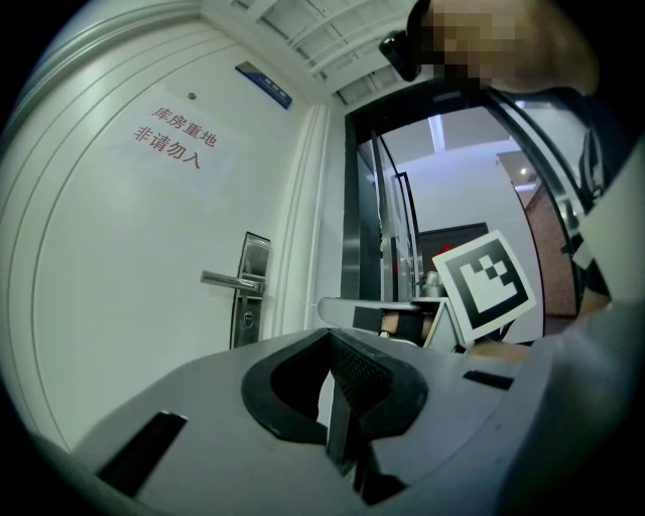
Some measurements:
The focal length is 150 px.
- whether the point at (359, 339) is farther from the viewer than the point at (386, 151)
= no
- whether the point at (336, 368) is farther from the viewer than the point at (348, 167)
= no
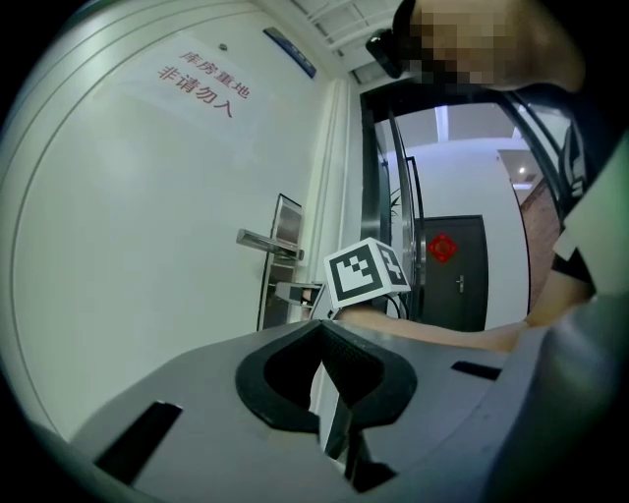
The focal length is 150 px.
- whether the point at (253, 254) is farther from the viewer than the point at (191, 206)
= yes
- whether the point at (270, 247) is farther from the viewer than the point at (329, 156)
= no
